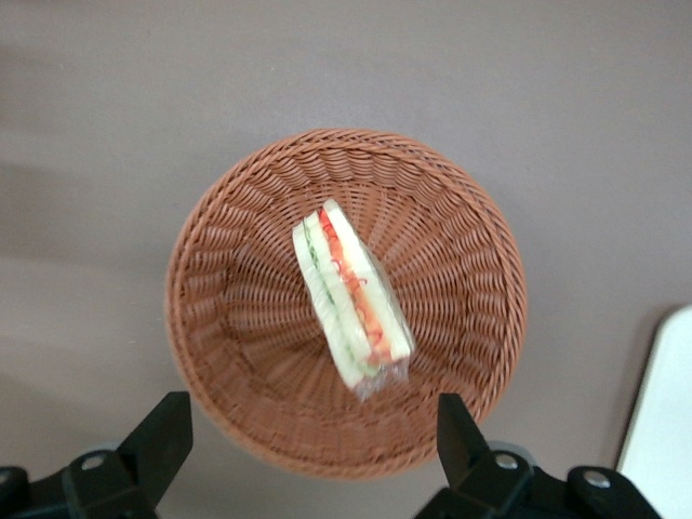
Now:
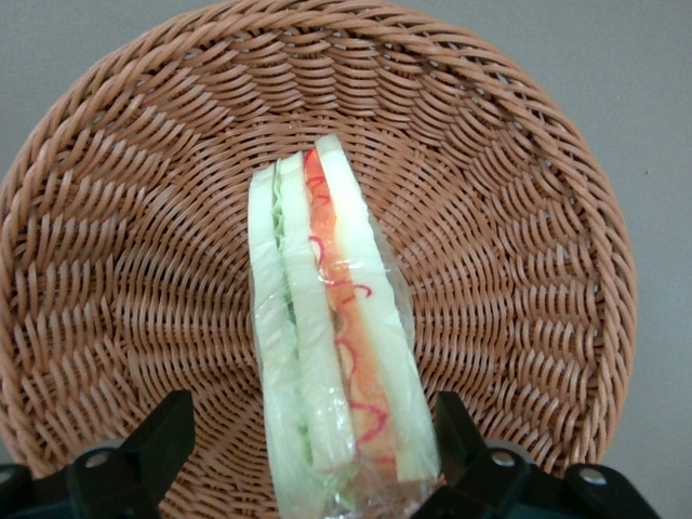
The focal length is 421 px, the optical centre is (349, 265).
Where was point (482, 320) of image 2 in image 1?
[444, 282]
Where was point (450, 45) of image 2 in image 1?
[384, 141]
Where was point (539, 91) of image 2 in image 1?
[437, 155]
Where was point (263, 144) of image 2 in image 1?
[293, 209]
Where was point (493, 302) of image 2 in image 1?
[448, 269]
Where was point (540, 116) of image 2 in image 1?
[442, 166]
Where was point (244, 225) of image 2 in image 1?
[293, 257]
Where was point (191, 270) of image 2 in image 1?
[268, 290]
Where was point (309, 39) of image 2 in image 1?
[308, 155]
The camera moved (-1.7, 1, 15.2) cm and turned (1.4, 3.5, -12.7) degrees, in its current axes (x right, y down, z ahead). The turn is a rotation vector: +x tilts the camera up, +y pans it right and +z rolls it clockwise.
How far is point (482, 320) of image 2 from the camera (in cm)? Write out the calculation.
In image 1: (444, 282)
Lens distortion: small
Corrected for the turn = (444, 282) rotated by (-1.4, -3.5, 12.7) degrees = (411, 309)
Disparity in x = 411 - 482 = -71 px
Pixels from centre = 411 - 349 = 62 px
Depth = (focal length * move right - pixels from centre * move ahead) / disparity = (421 * (-1.7) - 62 * 15.2) / (-71) = (-715.7 - 942.4) / (-71) = -1658.1 / (-71) = 23.4 cm
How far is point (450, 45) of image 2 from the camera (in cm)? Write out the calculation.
In image 1: (384, 141)
Lens distortion: small
Corrected for the turn = (384, 141) rotated by (-1.4, -3.5, 12.7) degrees = (383, 160)
Disparity in y = 160 - 45 = 115 px
Pixels from centre = 160 - 265 = -105 px
Depth = (focal length * move down - pixels from centre * move ahead) / disparity = (421 * 1 - (-105) * 15.2) / 115 = (421 - (-1596)) / 115 = 2017 / 115 = 17.5 cm
